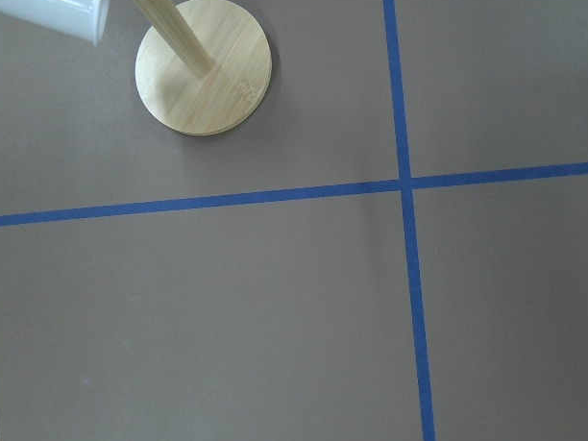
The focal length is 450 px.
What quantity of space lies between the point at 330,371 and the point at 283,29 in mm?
310

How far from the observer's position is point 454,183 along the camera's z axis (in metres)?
0.383

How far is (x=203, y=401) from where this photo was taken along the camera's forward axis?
1.295ft

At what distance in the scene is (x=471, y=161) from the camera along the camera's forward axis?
0.383m

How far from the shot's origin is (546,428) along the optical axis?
0.359 m

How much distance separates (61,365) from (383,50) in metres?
0.413

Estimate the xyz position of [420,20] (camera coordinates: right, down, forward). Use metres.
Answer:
(0.112, -0.177, 0.398)

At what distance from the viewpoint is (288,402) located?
386 mm

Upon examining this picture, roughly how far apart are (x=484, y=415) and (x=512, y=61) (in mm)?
300

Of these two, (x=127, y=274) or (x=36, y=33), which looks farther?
(x=36, y=33)

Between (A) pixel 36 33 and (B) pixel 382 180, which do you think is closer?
(B) pixel 382 180

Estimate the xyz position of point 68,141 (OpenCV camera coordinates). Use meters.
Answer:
(-0.216, -0.076, 0.431)

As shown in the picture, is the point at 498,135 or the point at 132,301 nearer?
the point at 498,135

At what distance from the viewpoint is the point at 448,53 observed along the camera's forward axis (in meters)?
0.392

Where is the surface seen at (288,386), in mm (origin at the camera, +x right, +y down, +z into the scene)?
(-5, 145, 387)

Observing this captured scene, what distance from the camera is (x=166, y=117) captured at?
40.7 cm

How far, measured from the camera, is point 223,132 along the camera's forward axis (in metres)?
0.412

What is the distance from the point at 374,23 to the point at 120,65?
0.241 m

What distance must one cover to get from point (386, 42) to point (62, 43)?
1.024ft

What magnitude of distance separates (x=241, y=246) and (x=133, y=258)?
0.103 meters

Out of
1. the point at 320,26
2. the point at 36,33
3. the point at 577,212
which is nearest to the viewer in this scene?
the point at 577,212

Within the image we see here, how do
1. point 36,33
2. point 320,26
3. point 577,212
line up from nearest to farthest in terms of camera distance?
point 577,212 → point 320,26 → point 36,33

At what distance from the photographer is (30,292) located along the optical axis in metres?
0.423
